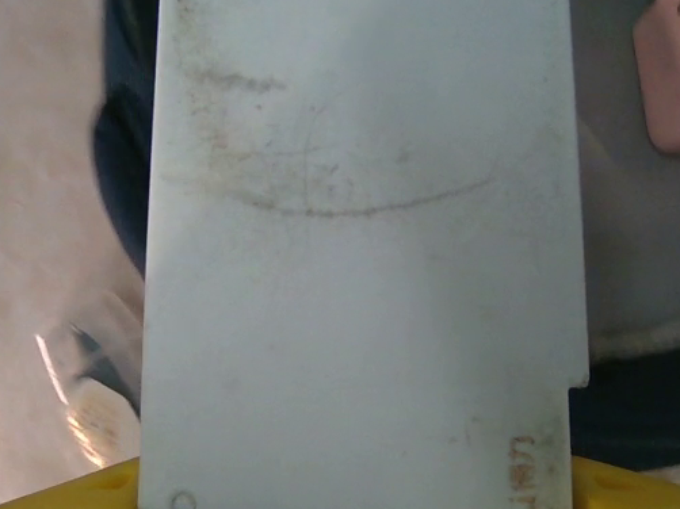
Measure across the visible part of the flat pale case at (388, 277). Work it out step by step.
Actual size ≈ 6.0 cm
Endpoints: (146, 277), (584, 277)
Size in pixels = 584 − 146 = 438 px
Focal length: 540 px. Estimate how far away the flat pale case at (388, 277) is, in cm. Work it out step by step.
Distance = focal length × actual size / size in pixels = 540 × 6.0 / 438 = 7.4 cm
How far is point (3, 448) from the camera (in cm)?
20.4
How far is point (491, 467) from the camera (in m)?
0.070
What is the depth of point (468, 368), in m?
0.071
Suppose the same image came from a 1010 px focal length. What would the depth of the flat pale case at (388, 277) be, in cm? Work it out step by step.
Distance = focal length × actual size / size in pixels = 1010 × 6.0 / 438 = 13.8 cm
